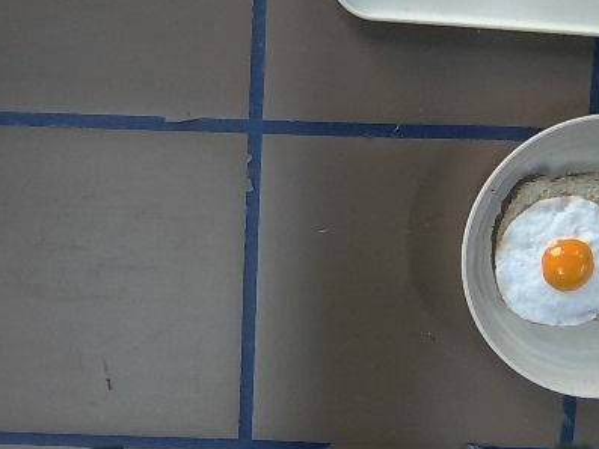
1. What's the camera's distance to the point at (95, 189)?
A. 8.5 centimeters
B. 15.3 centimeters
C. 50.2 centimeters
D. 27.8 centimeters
C. 50.2 centimeters
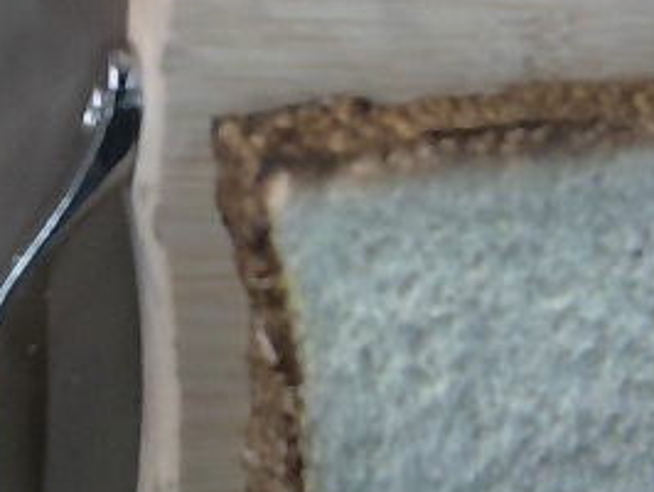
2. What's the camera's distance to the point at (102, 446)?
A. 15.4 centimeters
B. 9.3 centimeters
A. 15.4 centimeters
